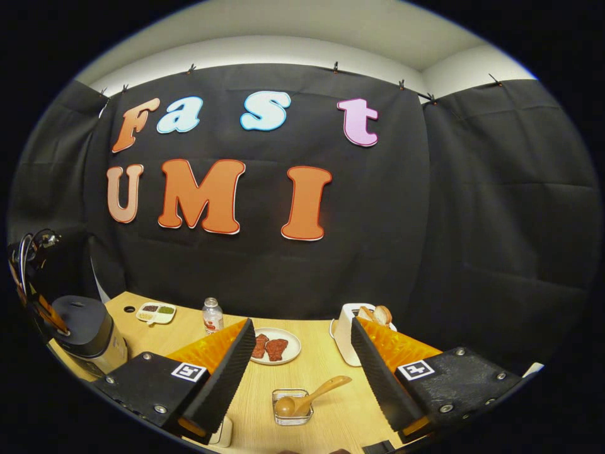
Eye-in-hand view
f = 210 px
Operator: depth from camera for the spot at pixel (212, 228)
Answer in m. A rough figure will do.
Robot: around 0.68 m
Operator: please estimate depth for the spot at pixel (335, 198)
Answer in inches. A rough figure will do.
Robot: around 29 in
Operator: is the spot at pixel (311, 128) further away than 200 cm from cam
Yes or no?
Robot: no
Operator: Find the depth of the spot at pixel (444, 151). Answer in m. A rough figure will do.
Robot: around 0.73 m
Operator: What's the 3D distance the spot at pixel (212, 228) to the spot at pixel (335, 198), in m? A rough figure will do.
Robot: around 0.47 m
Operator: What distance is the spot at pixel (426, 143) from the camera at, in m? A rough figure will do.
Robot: around 0.79 m
